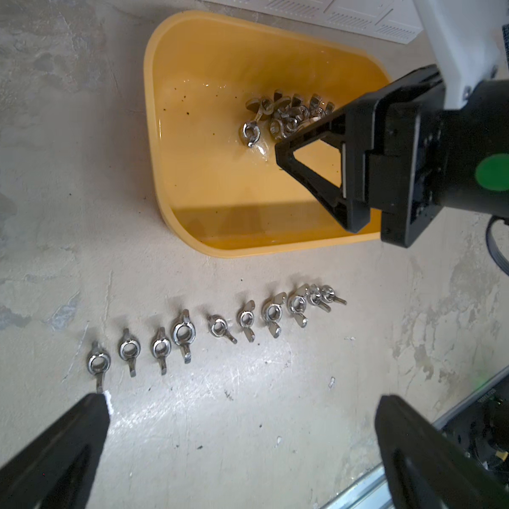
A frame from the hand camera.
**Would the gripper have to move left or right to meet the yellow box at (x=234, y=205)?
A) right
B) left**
B)

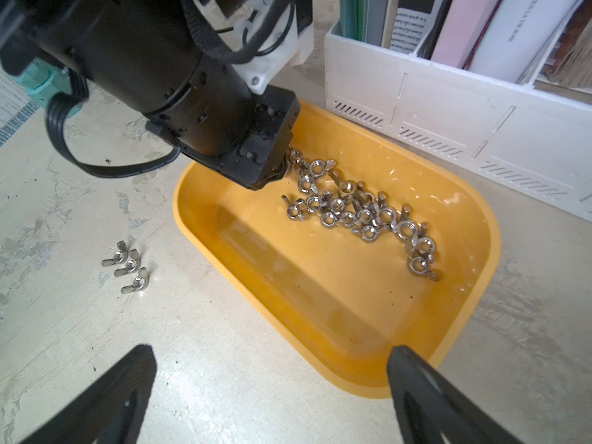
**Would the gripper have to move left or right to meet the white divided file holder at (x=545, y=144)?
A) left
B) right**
B)

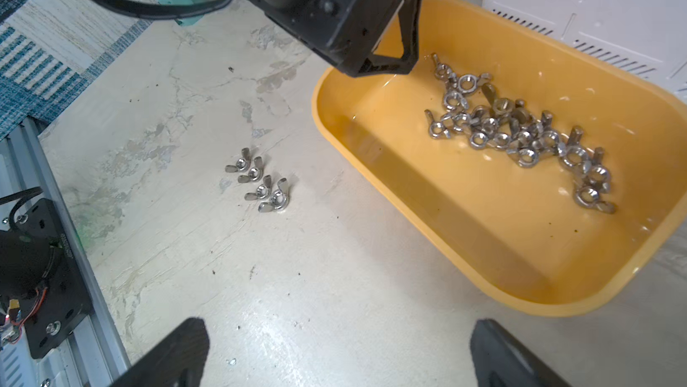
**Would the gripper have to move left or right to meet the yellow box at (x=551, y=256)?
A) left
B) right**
B)

